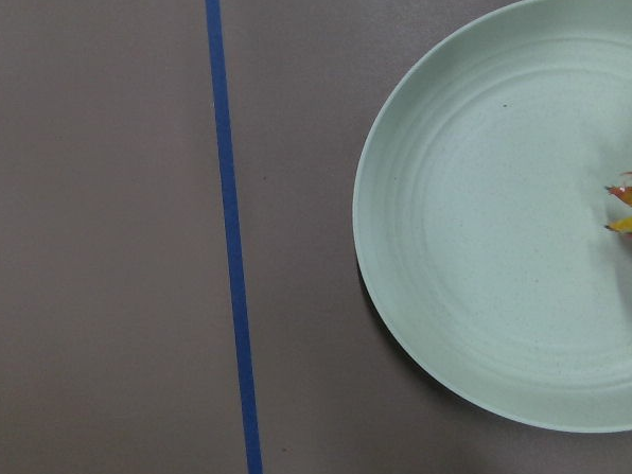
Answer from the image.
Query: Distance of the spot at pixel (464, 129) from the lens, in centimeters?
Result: 28.8 centimeters.
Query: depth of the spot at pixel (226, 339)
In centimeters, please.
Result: About 32.3 centimeters from the camera.
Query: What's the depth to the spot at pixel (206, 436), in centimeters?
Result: Close to 32.5 centimeters.
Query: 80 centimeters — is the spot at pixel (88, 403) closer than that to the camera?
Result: yes
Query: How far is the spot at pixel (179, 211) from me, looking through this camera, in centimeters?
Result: It's roughly 33.0 centimeters from the lens.
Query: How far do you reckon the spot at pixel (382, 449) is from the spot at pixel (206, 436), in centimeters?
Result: About 11.7 centimeters.
